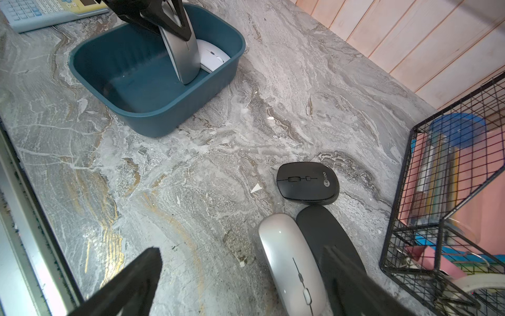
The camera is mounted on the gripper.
Of the two, the glossy silver computer mouse at 290,258 and the black mouse at 307,181, which is closest to the camera?
A: the black mouse
B: the glossy silver computer mouse

B

is the black mouse at 307,181 thinner than 10 cm across
A: No
B: Yes

B

The glossy silver computer mouse at 290,258 is how far from the black mouse at 307,181?
A: 18.6 cm
B: 9.8 cm

B

In the real world, how long is the black mouse at 307,181?
A: 16.3 cm
B: 5.0 cm
C: 9.0 cm
D: 29.3 cm

C

